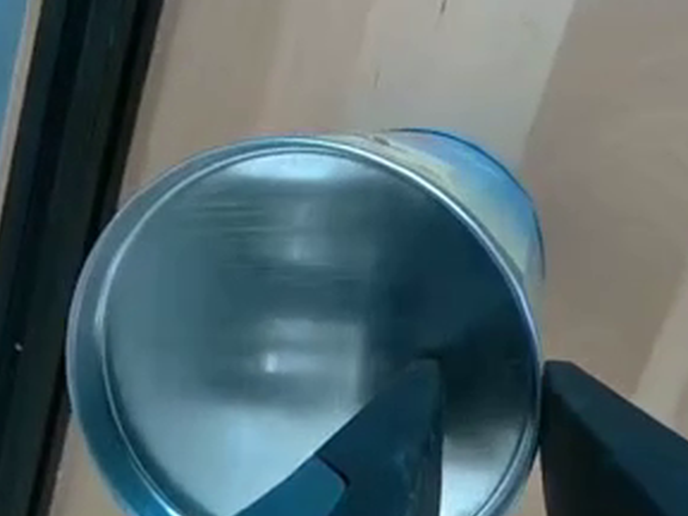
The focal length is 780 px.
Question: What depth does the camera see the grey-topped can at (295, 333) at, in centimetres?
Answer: It's roughly 10.6 centimetres from the lens.

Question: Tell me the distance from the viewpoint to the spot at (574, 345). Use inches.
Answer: Roughly 7.5 inches.

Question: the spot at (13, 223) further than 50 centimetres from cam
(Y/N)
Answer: N

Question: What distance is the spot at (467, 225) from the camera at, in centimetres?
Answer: 9.5 centimetres or so.

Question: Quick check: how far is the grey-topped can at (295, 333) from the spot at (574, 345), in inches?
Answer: About 4.2 inches, straight-line.

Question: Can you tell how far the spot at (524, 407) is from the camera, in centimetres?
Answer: Close to 9.9 centimetres.

